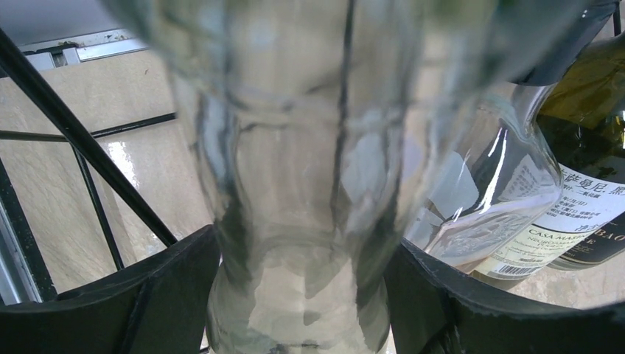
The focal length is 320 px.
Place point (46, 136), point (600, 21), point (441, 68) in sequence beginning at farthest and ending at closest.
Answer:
point (46, 136) > point (441, 68) > point (600, 21)

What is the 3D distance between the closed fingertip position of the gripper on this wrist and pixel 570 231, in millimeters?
149

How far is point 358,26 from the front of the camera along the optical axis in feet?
0.298

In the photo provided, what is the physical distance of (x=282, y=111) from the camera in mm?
99

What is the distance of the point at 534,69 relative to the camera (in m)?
0.092

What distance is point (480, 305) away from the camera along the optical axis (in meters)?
0.061

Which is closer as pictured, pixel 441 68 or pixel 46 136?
pixel 441 68

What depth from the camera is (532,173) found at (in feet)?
0.405

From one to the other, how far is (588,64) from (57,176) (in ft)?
1.117

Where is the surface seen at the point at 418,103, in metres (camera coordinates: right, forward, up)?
(0.036, 0.113, 0.027)

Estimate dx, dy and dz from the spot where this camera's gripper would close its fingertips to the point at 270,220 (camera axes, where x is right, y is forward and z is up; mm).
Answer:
(-9, -35, 10)

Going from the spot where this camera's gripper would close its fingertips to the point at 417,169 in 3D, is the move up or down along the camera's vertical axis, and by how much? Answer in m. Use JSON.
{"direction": "up", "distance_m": 0.028}

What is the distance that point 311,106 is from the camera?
0.328ft

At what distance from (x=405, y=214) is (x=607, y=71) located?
104 mm

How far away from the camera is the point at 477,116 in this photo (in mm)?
115

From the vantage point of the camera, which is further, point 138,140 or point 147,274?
point 138,140

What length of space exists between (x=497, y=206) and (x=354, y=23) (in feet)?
0.301

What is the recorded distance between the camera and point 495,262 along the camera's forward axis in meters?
0.220

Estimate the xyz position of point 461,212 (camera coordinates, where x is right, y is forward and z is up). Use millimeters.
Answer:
(59, 129, -14)

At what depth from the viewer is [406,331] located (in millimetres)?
102

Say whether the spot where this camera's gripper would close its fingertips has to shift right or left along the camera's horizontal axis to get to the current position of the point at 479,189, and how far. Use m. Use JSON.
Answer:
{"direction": "right", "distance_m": 0.072}

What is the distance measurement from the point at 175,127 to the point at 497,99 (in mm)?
232

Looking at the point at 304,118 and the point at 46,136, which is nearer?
the point at 304,118

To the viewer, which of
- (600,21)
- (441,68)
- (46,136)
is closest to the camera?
(600,21)

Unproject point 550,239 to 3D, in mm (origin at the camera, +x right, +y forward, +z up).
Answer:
(135, 182, -35)

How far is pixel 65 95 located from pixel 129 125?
4.9 cm

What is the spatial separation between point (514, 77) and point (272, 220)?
0.304 ft
